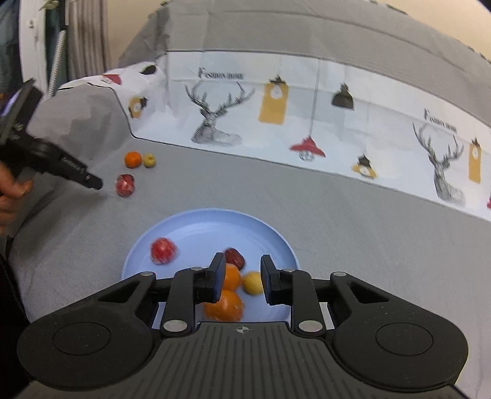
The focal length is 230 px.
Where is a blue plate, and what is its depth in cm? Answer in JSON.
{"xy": [196, 230], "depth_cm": 30.5}
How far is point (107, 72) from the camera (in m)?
0.474
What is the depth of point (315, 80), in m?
0.483
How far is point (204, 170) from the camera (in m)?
0.436
